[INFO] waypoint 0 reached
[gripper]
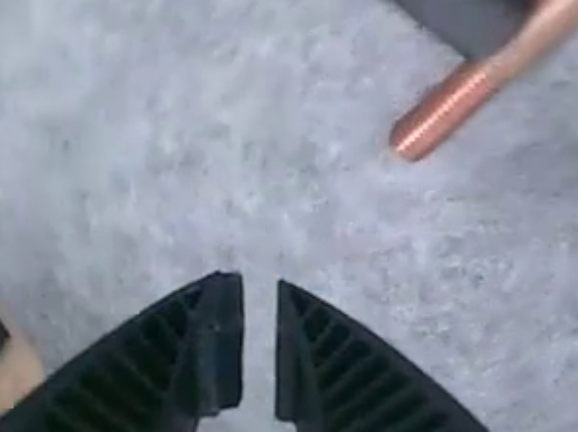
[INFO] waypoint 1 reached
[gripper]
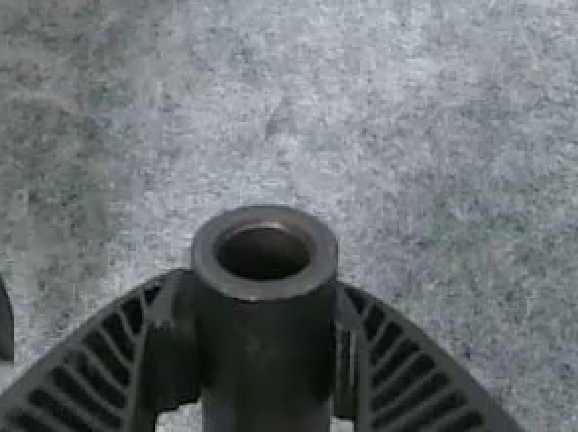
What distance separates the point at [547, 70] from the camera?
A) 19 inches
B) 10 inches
B) 10 inches
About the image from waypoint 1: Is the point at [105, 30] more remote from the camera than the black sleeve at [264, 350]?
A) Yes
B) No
A) Yes
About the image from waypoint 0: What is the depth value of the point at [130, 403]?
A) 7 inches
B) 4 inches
B) 4 inches
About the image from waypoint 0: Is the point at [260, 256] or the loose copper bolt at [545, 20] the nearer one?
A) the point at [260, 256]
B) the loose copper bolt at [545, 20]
B) the loose copper bolt at [545, 20]
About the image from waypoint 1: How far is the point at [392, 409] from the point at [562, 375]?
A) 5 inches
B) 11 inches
A) 5 inches
